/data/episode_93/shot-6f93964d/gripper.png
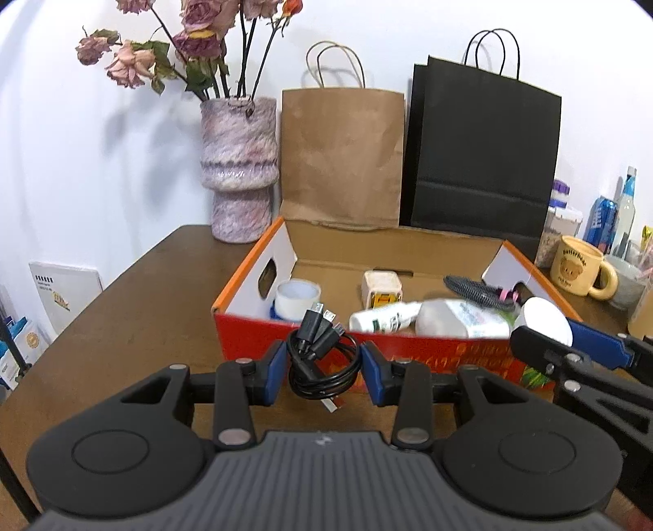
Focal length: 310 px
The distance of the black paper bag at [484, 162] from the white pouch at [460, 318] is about 28.8 cm.
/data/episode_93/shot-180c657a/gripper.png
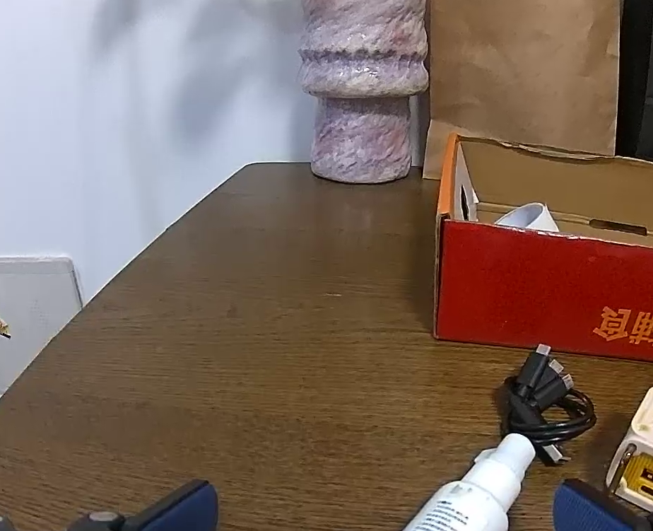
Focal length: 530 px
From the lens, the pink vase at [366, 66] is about 48.8 cm away.
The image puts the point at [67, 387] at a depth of 25.9 cm.
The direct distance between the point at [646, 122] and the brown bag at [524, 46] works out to 14.9 cm.
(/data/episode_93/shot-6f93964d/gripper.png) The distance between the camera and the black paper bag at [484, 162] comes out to 41.0 cm.
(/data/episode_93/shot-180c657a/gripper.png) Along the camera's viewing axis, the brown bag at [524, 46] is 49.8 cm out.
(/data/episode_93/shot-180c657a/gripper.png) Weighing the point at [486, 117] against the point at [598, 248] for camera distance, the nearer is the point at [598, 248].
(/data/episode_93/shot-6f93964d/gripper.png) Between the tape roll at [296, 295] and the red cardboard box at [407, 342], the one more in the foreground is the red cardboard box.
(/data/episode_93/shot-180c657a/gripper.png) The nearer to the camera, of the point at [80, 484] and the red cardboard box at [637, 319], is the point at [80, 484].
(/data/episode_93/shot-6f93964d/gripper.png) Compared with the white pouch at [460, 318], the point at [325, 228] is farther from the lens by 15.3 cm.
